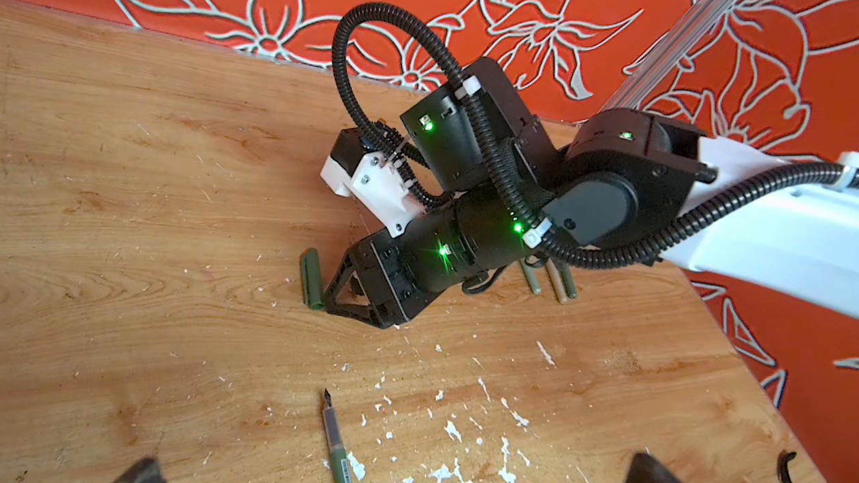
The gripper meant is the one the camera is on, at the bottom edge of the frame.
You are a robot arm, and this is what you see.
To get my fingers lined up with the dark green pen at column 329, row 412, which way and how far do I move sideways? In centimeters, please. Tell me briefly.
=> 4.3 cm left or so.
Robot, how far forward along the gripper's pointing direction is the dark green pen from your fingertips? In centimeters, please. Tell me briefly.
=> Approximately 19.7 cm.
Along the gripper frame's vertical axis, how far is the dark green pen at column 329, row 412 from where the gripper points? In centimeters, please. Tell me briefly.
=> Move the gripper 20.1 cm down.
